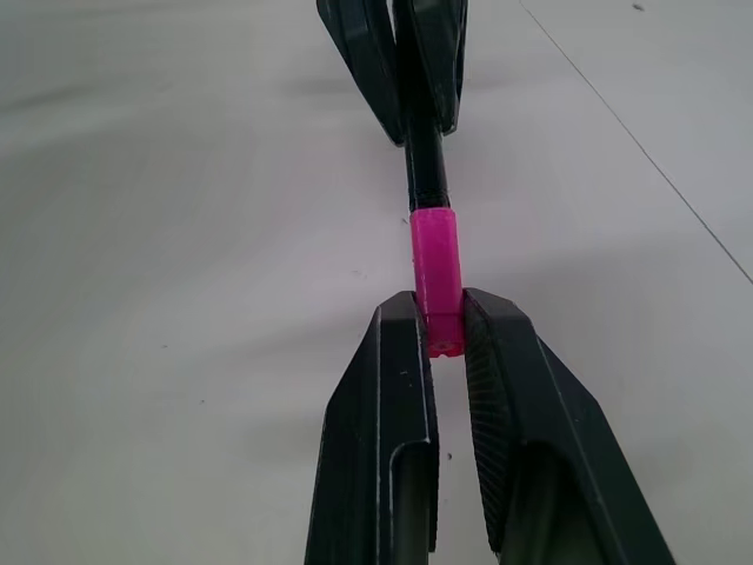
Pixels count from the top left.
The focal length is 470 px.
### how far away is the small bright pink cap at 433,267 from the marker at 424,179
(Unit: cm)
2 cm

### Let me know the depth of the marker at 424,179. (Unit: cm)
11 cm

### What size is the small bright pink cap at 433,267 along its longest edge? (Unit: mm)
32 mm

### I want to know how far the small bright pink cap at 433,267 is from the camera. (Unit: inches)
4 in

